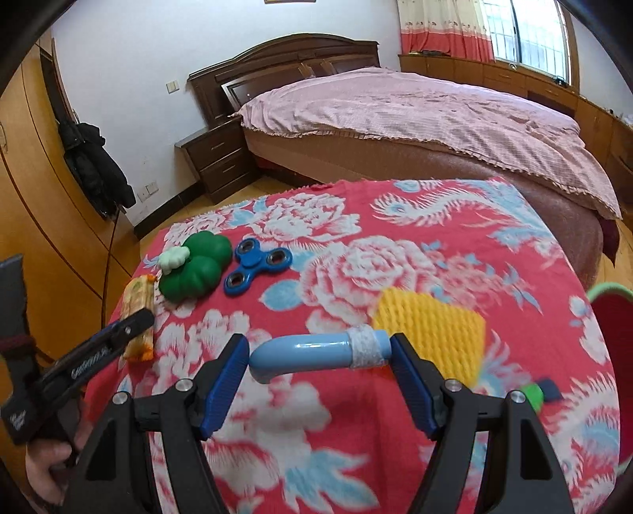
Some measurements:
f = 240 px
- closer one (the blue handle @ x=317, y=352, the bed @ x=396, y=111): blue handle
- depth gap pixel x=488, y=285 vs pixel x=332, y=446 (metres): 0.045
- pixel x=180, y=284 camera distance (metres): 0.217
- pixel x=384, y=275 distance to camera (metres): 0.199
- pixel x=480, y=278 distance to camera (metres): 0.174
